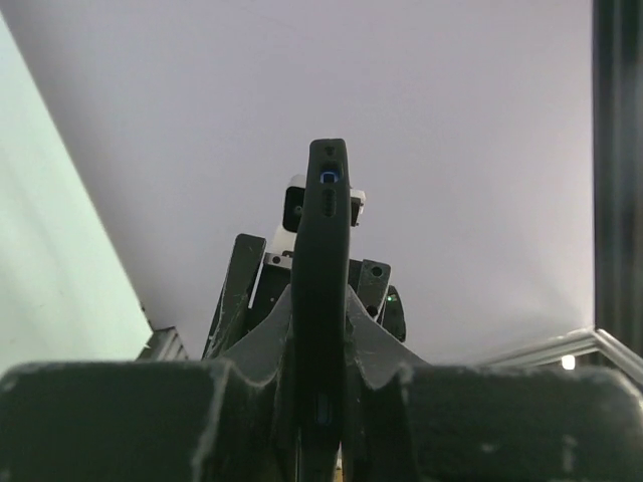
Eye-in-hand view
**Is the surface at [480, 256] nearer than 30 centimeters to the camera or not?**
No

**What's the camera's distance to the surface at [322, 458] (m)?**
I'd say 0.100 meters.

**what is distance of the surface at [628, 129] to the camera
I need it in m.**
The surface at [628, 129] sits about 2.055 meters away.

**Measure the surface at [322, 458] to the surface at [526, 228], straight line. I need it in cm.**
The distance is about 84.5 centimeters.

